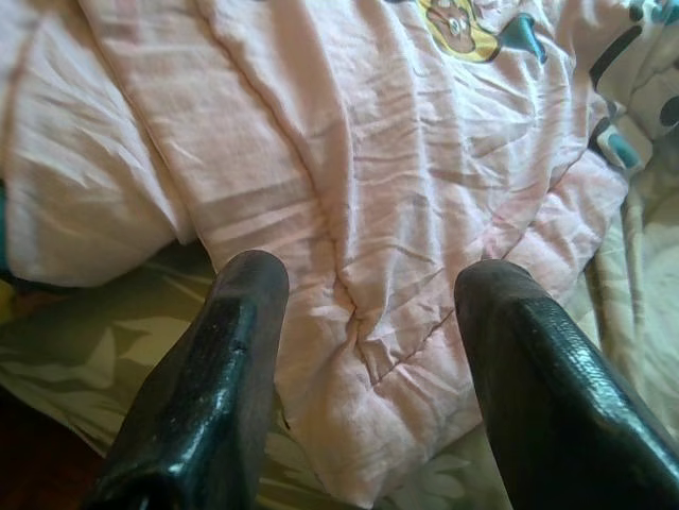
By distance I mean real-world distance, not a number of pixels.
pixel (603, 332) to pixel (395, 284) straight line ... 0.13 meters
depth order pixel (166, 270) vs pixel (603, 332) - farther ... pixel (603, 332)
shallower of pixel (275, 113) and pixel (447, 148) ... pixel (275, 113)
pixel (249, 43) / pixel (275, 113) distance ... 0.04 meters
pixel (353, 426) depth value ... 0.19 meters
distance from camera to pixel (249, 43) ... 0.21 meters
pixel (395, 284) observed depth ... 0.21 meters
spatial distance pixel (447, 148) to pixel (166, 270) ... 0.17 meters
